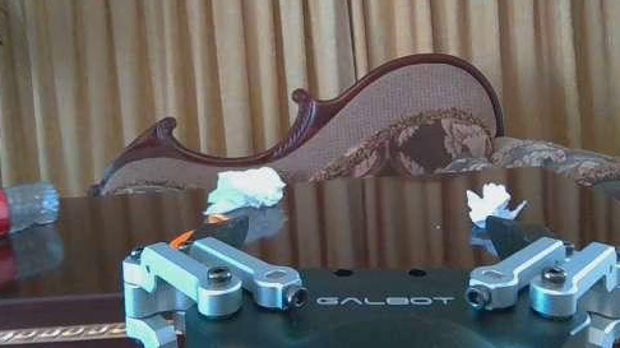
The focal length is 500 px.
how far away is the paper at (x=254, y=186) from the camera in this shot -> 70.2 centimetres
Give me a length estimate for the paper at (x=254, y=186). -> 10.3 centimetres
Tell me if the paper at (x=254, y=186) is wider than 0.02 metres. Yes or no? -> yes
